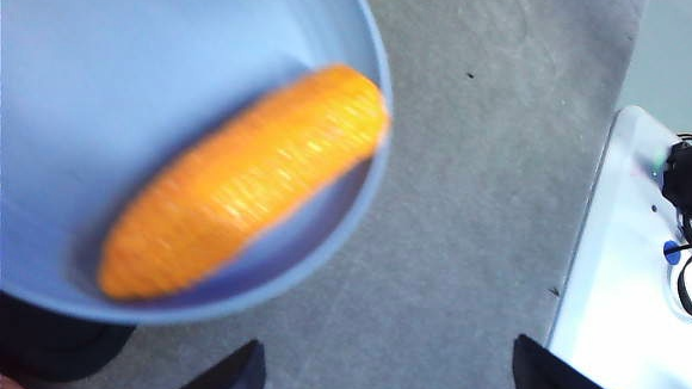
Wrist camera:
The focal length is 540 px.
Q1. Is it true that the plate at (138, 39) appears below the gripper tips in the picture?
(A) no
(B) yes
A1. (A)

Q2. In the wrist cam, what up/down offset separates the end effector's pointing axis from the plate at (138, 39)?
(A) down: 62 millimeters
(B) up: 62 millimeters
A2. (B)

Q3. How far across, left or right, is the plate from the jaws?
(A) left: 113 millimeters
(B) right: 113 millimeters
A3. (A)

